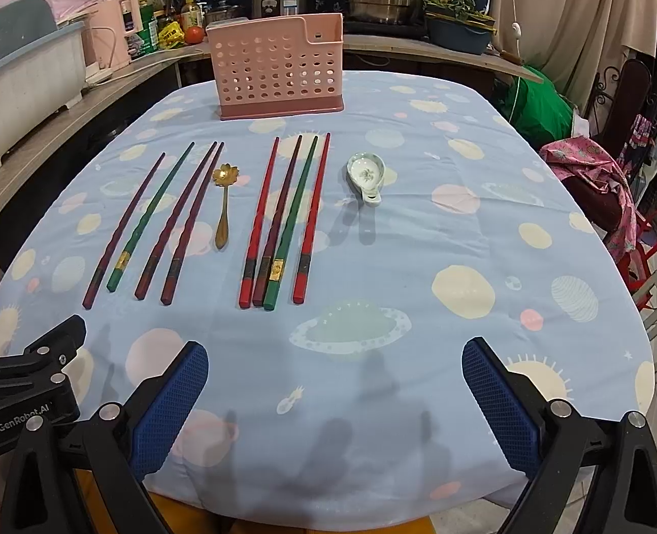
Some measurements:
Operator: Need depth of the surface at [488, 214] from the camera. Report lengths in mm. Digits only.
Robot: 265
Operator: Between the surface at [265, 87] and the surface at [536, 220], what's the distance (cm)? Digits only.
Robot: 38.3
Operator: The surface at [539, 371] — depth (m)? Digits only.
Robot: 0.166
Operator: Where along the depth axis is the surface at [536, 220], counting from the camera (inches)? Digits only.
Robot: 10.2
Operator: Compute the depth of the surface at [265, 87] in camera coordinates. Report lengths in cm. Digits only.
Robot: 38.5
